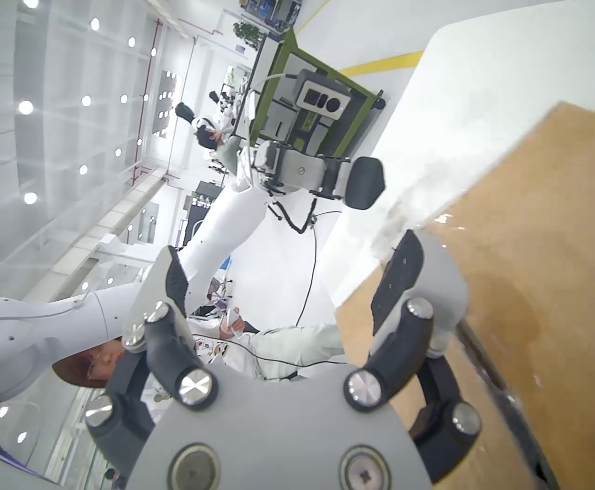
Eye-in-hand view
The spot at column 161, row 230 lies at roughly 5.88 m from the camera.
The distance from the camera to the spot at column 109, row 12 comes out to 3.67 m.
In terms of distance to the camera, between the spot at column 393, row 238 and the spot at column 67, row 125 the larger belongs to the spot at column 67, row 125.
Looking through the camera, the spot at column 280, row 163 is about 0.25 m away.
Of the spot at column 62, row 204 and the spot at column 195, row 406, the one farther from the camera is the spot at column 62, row 204.
